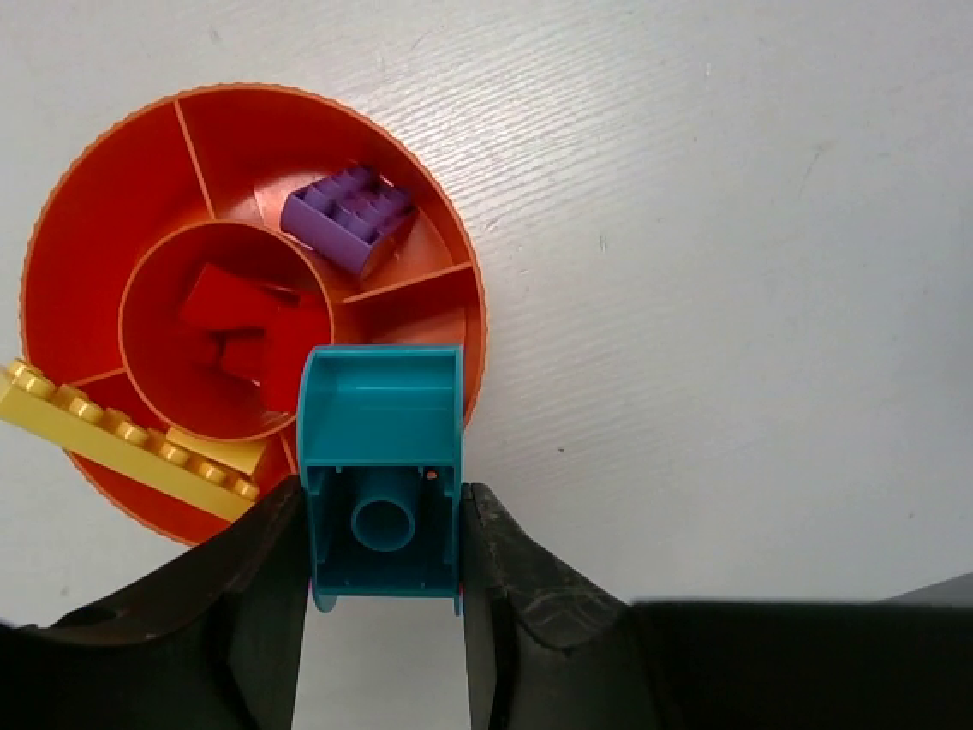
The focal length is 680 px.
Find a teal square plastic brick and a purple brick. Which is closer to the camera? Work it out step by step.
Teal square plastic brick: pixel (379, 422), depth ≈ 13.8 cm
Purple brick: pixel (346, 216), depth ≈ 22.2 cm
Compare the depths: 13.8 < 22.2
Closer: teal square plastic brick
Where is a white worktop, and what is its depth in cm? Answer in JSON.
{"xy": [735, 259], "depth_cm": 29.5}
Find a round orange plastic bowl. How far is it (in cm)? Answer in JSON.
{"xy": [83, 189], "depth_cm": 21.2}
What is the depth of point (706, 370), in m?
0.303
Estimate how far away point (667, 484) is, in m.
0.311
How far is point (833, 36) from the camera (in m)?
0.280
